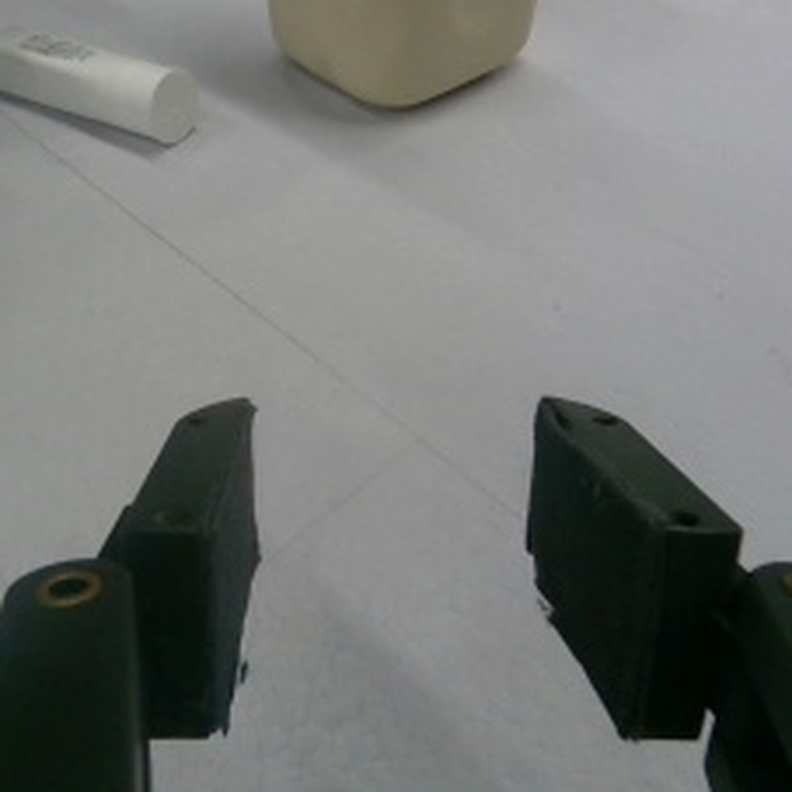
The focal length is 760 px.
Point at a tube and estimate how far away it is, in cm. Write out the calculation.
Location: (92, 85)
Edges: (79, 114), (99, 51)
Apparent size = sqrt((99 - 79)**2 + (114 - 51)**2) = 66 px
Actual size ~ 2.2 cm
Depth = focal length * actual size / apparent size = 760 * 2.2 / 66 = 25.3 cm
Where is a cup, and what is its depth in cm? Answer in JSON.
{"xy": [402, 43], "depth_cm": 24.6}
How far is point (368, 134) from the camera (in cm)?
26.7
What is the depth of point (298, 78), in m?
0.293
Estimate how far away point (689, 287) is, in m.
0.213
